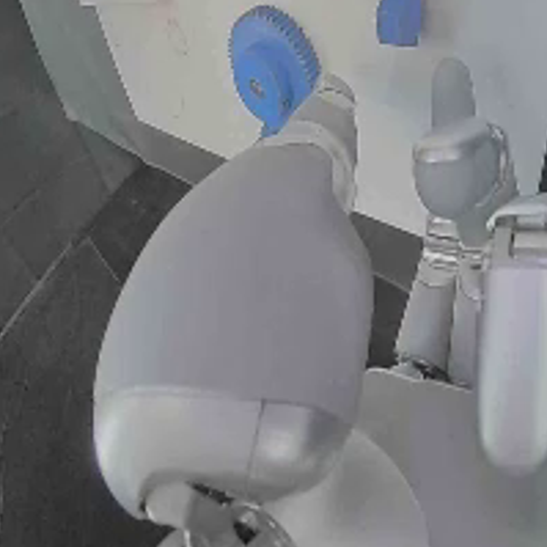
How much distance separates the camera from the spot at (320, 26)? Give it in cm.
Approximately 16.0 centimeters.

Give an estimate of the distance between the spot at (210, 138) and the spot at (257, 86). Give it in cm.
12.4 centimeters or so.

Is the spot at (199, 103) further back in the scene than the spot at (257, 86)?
Yes

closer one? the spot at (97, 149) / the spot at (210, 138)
It's the spot at (210, 138).

